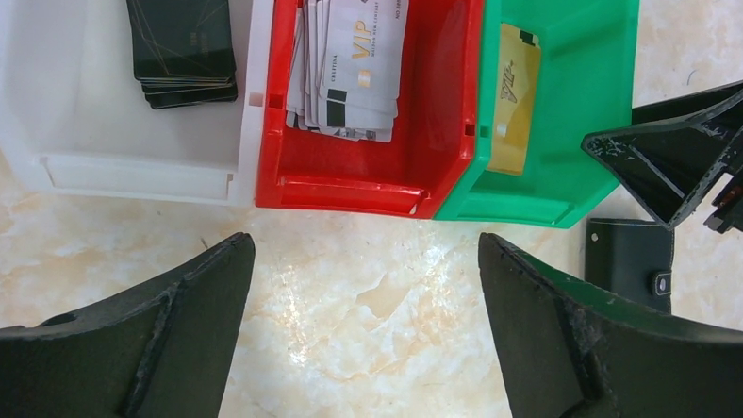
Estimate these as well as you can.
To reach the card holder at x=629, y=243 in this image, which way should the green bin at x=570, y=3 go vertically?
down

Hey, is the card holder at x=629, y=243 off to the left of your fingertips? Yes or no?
no

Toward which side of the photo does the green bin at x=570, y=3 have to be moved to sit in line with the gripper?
left

